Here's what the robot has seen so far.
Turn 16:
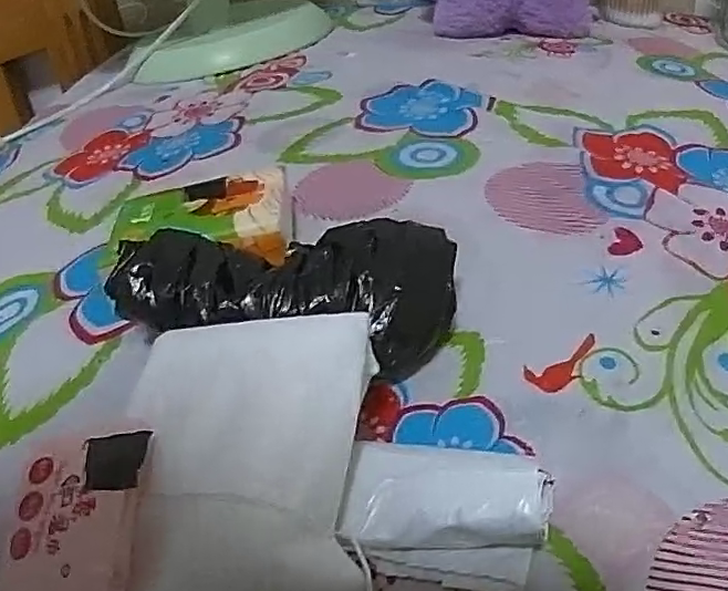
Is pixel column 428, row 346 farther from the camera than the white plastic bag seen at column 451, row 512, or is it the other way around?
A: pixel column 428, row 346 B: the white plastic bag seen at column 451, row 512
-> A
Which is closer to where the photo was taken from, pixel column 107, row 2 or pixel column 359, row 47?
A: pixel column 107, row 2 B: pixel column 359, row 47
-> B
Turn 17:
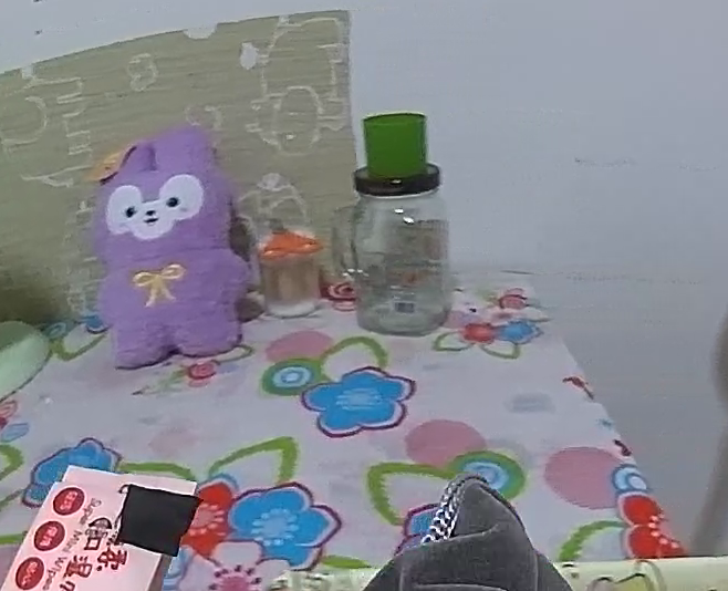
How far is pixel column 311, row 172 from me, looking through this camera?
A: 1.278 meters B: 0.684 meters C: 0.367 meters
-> B
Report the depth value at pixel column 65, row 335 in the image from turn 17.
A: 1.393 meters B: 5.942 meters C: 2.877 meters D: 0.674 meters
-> D
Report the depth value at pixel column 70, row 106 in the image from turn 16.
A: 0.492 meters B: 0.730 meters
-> A
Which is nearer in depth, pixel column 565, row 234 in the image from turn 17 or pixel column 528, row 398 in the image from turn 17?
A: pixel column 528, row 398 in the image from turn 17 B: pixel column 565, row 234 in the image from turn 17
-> A
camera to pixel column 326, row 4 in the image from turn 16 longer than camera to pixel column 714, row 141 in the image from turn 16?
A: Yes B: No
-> A
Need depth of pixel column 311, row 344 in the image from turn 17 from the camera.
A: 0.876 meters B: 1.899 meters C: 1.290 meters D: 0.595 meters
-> D
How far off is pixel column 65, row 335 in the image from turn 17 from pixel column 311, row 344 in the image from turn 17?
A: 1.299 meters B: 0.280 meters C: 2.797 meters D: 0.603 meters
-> B
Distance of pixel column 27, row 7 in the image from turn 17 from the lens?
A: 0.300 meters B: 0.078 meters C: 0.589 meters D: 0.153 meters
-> C
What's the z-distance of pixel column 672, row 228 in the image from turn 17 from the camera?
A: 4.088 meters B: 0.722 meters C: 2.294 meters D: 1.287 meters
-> B
